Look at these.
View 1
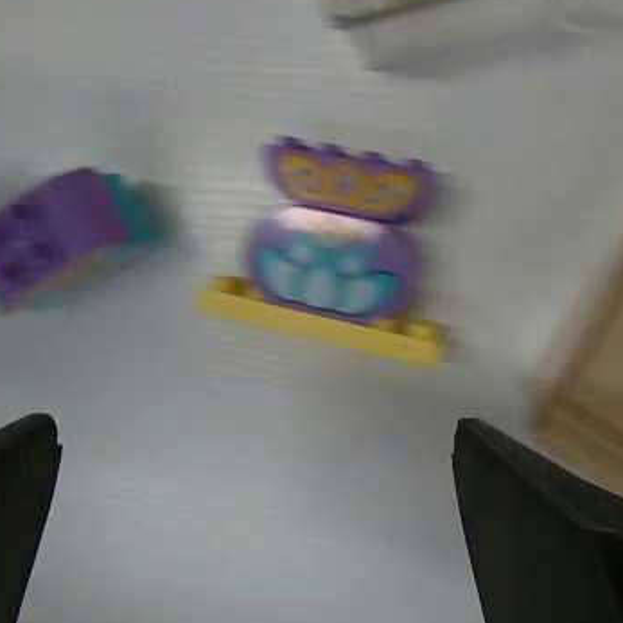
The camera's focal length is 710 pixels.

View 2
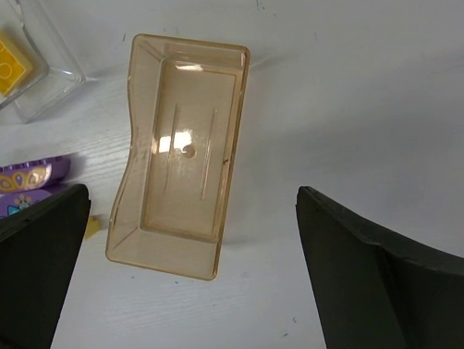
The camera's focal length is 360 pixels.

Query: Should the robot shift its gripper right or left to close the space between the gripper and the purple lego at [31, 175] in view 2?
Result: Left
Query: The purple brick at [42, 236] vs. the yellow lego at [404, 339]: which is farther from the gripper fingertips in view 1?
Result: The purple brick
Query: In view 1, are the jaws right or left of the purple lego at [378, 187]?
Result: Left
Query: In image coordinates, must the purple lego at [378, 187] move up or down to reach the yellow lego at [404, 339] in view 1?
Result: Down
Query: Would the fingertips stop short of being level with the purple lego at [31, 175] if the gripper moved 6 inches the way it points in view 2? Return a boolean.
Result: False
